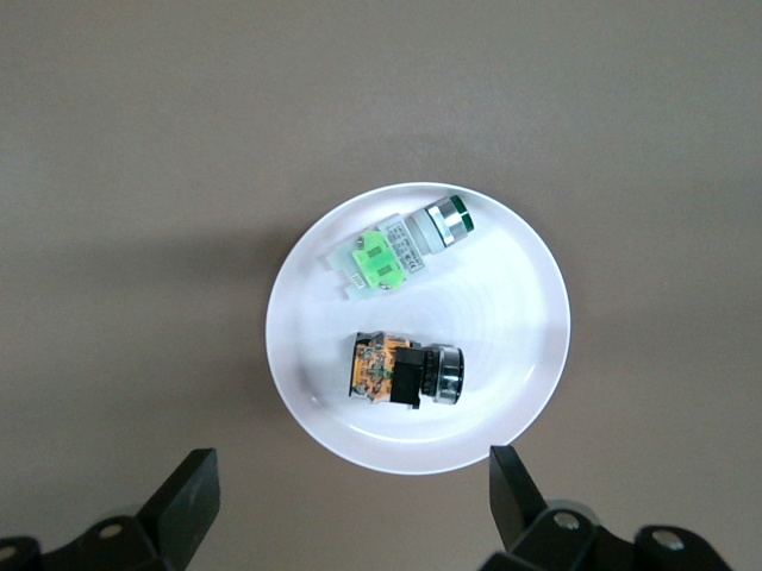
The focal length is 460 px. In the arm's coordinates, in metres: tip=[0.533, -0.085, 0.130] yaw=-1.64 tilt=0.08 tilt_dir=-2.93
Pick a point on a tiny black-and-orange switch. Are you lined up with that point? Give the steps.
Tiny black-and-orange switch: at (403, 372)
Going straight down, the gripper lands at: (359, 352)
Error right in the picture ≈ 0.025 m
Error up in the picture ≈ -0.012 m
Picture right, in the arm's axes = (cos(yaw), sin(yaw)) = (cos(-1.64), sin(-1.64)) = (-0.069, -0.998)
Picture up, in the arm's axes = (-sin(yaw), cos(yaw)) = (0.998, -0.069)
Move = error right · picture right + error up · picture up = 0.025 · (-0.069, -0.998) + (-0.012) · (0.998, -0.069) = (-0.014, -0.024) m
Target = tip + move = (0.533, -0.085) + (-0.014, -0.024) = (0.519, -0.109) m
Length of the move = √((-0.014)² + (-0.024)²) = 0.028 m
Lined up (within 0.02 m)? 0.028 ≥ 0.02, so no
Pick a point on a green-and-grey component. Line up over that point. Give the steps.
Green-and-grey component: at (400, 250)
Going straight down, the gripper lands at: (359, 352)
Error right in the picture ≈ 0.024 m
Error up in the picture ≈ 0.061 m
Picture right, in the arm's axes = (cos(yaw), sin(yaw)) = (cos(-1.64), sin(-1.64)) = (-0.069, -0.998)
Picture up, in the arm's axes = (-sin(yaw), cos(yaw)) = (0.998, -0.069)
Move = error right · picture right + error up · picture up = 0.024 · (-0.069, -0.998) + 0.061 · (0.998, -0.069) = (0.059, -0.028) m
Target = tip + move = (0.533, -0.085) + (0.059, -0.028) = (0.592, -0.113) m
Length of the move = √(0.059² + (-0.028)²) = 0.065 m
Lined up already (within 0.02 m)? 0.065 ≥ 0.02, so no
